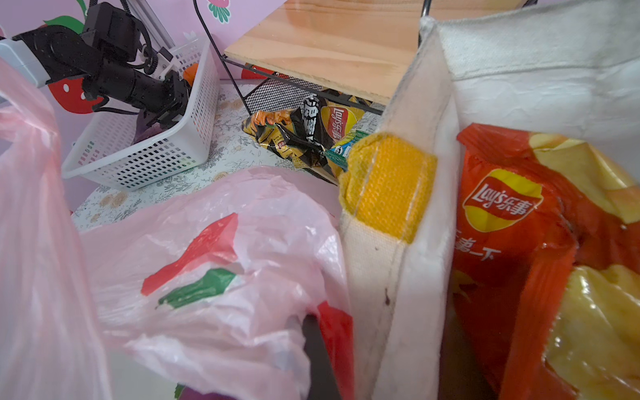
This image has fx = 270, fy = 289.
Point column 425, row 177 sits 11 cm from the camera.
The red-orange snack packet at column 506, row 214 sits 15 cm from the camera.
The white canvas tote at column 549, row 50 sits 12 cm from the camera.
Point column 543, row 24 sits 11 cm from the camera.
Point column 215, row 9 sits 54 cm from the camera.
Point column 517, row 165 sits 13 cm from the camera.
